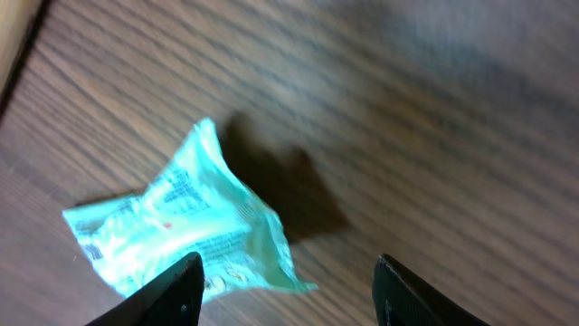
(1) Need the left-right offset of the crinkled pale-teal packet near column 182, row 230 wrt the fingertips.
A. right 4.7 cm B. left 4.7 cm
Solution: B. left 4.7 cm
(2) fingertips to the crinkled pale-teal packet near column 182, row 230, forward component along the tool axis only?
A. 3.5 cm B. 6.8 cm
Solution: A. 3.5 cm
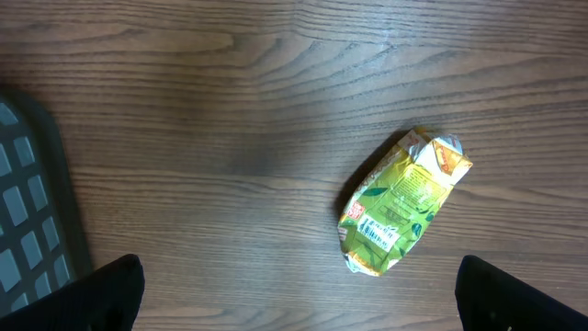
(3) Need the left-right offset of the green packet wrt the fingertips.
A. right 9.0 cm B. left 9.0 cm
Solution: A. right 9.0 cm
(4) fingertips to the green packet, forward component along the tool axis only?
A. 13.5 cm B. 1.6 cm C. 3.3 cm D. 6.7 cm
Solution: A. 13.5 cm
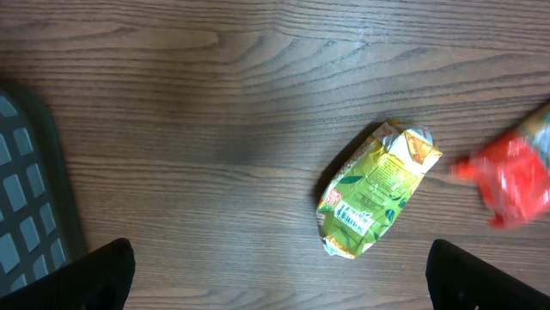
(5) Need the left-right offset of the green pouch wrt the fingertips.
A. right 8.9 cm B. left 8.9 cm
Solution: A. right 8.9 cm
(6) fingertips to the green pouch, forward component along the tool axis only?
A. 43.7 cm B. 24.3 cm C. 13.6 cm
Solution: C. 13.6 cm
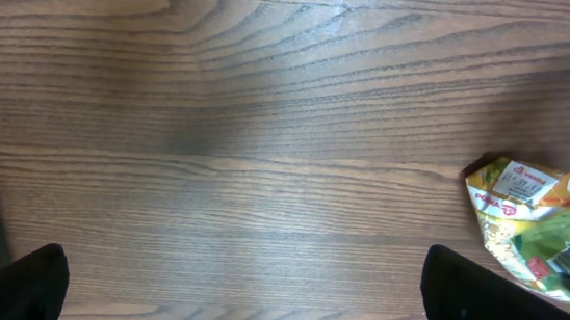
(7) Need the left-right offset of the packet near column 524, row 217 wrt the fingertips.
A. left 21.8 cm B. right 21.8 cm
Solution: B. right 21.8 cm
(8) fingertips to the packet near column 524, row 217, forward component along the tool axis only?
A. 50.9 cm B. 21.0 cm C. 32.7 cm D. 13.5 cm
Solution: D. 13.5 cm
